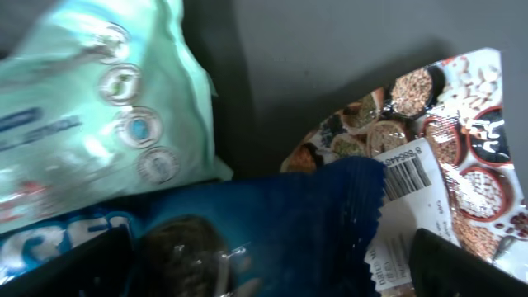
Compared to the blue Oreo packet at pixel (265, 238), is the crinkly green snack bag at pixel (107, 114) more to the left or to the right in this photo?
left

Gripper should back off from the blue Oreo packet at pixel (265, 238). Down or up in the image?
down

